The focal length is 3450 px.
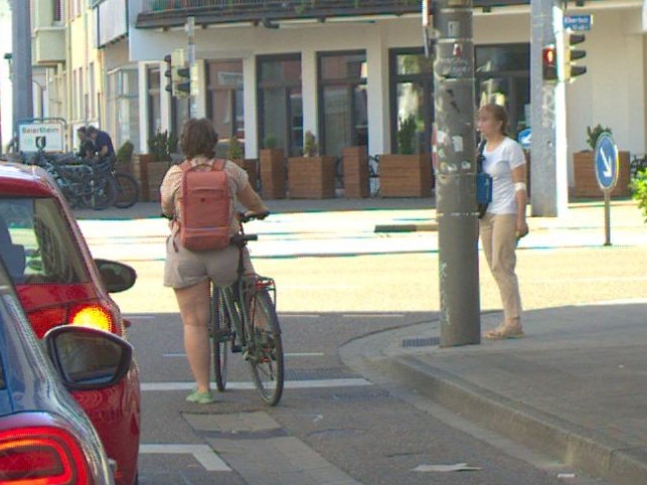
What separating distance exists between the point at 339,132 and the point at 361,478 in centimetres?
5203

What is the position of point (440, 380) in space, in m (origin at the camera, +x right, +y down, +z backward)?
(0.72, 0.84, -21.18)

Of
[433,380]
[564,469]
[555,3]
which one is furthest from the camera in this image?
[555,3]

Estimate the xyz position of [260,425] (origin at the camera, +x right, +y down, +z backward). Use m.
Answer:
(-0.35, 1.01, -19.26)

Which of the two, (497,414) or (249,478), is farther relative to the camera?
(497,414)

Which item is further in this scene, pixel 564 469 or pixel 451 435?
pixel 451 435

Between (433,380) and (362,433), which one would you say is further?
(433,380)

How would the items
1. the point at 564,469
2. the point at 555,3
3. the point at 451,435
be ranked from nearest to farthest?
the point at 564,469 < the point at 451,435 < the point at 555,3

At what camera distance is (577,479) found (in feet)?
51.0

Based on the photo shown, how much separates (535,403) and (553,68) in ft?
166

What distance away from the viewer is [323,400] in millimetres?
20508

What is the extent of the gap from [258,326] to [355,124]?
51082 millimetres

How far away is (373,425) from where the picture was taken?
61.8 feet

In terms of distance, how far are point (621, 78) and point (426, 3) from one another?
171 inches

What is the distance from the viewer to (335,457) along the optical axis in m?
17.3

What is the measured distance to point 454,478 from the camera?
620 inches

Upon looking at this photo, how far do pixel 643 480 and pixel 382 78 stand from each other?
2240 inches

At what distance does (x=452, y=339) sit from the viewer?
82.8 ft

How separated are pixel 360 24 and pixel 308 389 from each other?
167 ft

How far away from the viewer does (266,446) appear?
18.0 metres

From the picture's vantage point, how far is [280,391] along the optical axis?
827 inches

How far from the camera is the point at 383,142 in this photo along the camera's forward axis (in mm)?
67081

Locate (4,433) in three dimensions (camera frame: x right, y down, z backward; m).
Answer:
(-0.54, 0.32, -5.84)
